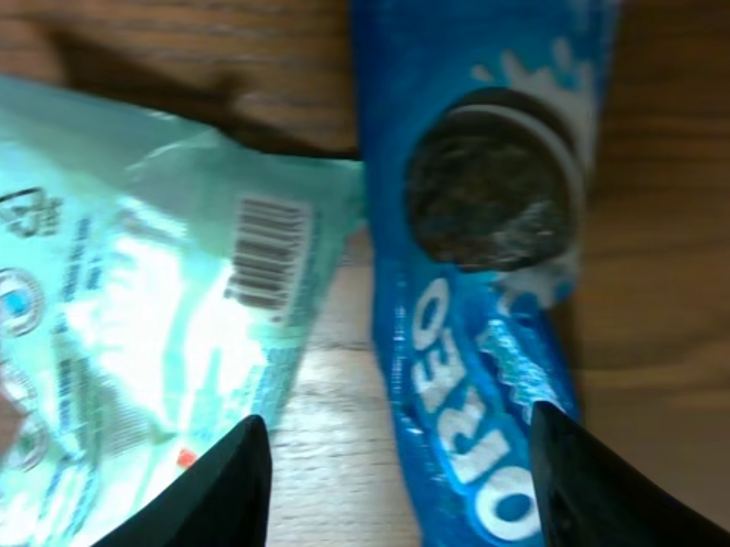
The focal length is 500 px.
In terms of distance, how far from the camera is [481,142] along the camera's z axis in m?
0.09

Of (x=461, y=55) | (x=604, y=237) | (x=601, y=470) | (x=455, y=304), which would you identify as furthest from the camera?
(x=604, y=237)

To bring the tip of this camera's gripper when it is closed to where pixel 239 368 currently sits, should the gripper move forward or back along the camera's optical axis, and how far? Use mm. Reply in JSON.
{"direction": "forward", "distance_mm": 20}

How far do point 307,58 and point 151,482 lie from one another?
0.363ft

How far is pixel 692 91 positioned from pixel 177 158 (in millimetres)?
126

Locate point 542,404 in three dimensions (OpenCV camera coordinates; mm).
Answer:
(34, 25, 94)

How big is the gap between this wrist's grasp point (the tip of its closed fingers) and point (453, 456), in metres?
0.04

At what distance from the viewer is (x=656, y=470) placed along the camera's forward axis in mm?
167

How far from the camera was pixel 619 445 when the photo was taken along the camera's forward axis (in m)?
0.16

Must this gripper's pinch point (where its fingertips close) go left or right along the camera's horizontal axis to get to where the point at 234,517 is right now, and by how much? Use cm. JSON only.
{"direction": "left", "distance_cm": 2.4}

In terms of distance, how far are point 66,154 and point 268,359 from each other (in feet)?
0.19

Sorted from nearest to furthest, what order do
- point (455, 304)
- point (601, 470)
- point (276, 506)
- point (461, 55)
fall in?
point (601, 470), point (461, 55), point (455, 304), point (276, 506)

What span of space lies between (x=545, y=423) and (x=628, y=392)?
3.52 inches

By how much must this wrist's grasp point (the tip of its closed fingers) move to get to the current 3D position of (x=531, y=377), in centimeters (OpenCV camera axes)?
(3.8, -0.8, 2.7)

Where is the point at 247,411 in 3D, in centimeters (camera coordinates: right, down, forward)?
(-2.8, 3.3, 11.9)

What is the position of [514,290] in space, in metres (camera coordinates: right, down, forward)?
(0.035, 0.004, 0.112)

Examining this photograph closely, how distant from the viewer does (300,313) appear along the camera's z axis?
113 millimetres

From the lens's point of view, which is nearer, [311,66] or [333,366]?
[311,66]

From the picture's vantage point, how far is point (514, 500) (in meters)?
0.13

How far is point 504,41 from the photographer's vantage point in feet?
0.29

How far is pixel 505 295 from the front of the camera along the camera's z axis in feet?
0.37

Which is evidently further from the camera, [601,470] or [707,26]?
[707,26]

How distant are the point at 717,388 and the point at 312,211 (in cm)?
14.4

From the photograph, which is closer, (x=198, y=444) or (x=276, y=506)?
(x=198, y=444)

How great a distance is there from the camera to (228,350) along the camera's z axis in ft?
0.37

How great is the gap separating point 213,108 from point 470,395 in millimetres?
93

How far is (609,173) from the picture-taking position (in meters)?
0.13
